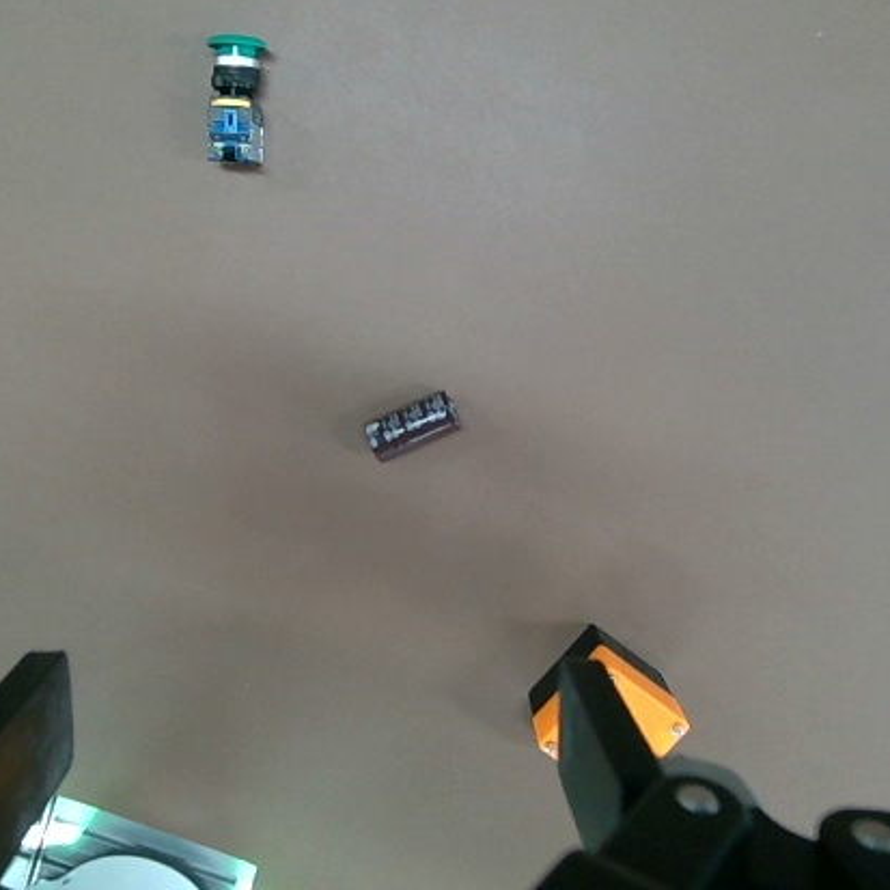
Where does the small dark block at pixel (399,432) sit laterally compared with the fingertips in meters?
right: 0.029
what is distance of the small dark block at pixel (399,432) to the camera
Use meters. Just the number.
0.567
